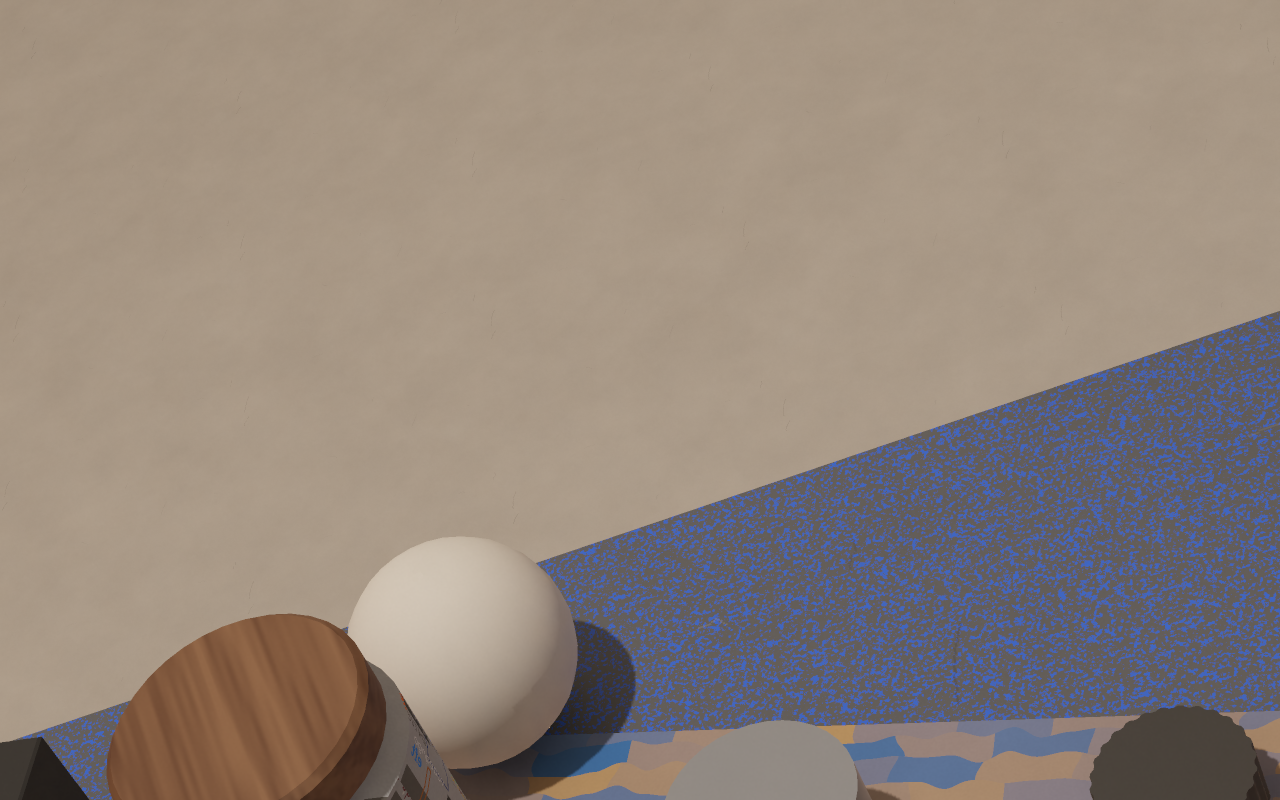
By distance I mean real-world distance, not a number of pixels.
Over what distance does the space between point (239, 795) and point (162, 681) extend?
49mm

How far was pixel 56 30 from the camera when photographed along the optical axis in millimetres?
2662

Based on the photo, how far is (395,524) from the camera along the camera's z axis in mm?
2059

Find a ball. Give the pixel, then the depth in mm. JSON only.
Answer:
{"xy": [470, 645], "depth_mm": 852}

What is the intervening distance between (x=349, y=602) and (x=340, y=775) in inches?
51.65

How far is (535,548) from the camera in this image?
6.549 ft

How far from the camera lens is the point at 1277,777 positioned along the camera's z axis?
2.617ft

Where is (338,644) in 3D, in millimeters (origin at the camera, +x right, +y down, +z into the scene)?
(-73, 59, 739)

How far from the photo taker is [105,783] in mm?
950

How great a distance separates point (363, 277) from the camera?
7.425ft

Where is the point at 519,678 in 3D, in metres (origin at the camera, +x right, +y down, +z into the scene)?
(-0.034, 0.078, 0.857)

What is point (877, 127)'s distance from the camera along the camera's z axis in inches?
85.81

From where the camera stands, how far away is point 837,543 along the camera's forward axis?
2.998 ft

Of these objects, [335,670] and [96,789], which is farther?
[96,789]

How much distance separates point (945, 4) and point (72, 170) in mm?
736

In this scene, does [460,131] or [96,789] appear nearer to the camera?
[96,789]

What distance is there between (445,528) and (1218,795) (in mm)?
1292

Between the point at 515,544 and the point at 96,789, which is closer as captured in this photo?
the point at 96,789
